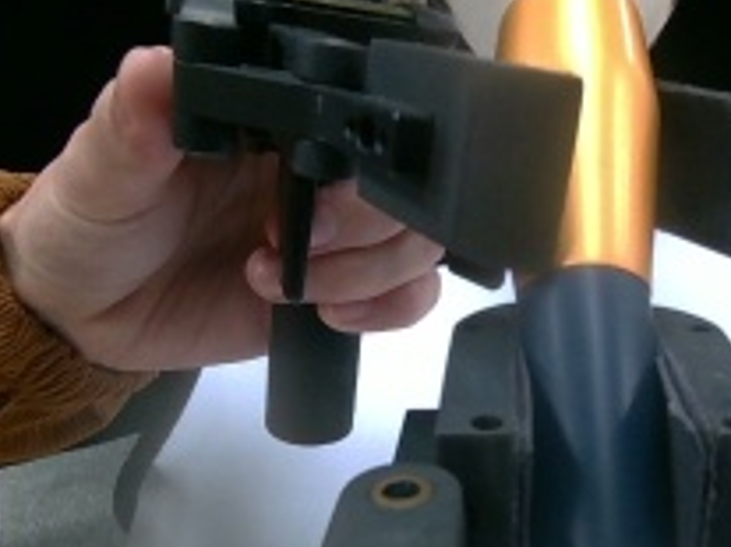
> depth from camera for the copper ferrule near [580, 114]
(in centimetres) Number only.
8.9
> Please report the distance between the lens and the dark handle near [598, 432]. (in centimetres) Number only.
7.4
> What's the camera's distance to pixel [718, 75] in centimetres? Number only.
84.8
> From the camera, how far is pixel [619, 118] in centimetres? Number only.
8.8
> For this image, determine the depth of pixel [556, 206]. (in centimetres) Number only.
8.8
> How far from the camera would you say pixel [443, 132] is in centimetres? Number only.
9.7
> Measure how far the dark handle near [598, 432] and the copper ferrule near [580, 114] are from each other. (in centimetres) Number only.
3.8
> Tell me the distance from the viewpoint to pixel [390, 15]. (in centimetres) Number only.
17.8
